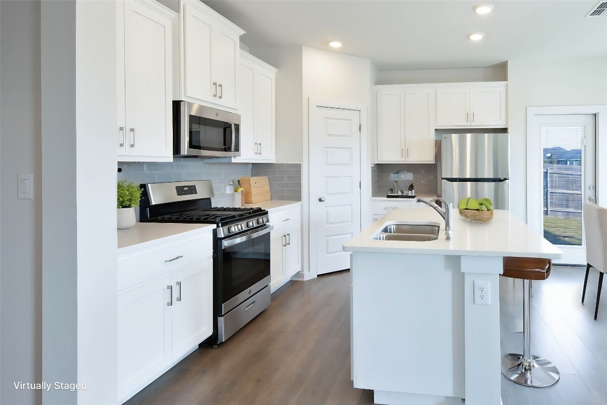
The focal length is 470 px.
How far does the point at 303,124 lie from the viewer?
5.02 m

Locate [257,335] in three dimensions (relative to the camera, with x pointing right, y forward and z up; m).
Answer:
(-0.33, 3.40, -0.97)

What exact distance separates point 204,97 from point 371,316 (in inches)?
78.6

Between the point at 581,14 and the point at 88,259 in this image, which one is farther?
the point at 581,14

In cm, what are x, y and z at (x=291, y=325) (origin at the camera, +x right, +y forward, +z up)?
(-10, 361, -95)

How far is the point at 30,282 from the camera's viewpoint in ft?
6.45

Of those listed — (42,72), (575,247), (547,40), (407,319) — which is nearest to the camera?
(42,72)

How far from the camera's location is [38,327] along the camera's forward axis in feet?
6.45

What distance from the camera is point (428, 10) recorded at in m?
3.96

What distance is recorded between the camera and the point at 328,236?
17.4 ft

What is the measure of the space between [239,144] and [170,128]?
41.8 inches

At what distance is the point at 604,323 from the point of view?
3.55 m

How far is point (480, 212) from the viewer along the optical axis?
3.07m

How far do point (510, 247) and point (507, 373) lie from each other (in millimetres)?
964

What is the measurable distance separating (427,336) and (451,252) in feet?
1.46

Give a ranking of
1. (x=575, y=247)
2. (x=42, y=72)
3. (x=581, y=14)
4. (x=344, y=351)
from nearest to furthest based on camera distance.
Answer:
(x=42, y=72), (x=344, y=351), (x=581, y=14), (x=575, y=247)

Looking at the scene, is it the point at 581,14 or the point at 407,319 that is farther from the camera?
the point at 581,14

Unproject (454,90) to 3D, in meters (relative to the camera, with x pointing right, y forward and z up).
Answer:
(1.93, 5.92, 1.42)

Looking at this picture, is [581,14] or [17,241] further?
[581,14]

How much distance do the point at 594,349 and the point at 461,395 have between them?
56.3 inches

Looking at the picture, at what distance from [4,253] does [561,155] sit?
19.3 ft

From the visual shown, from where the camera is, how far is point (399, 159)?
19.9 ft

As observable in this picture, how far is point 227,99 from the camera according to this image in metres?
3.75
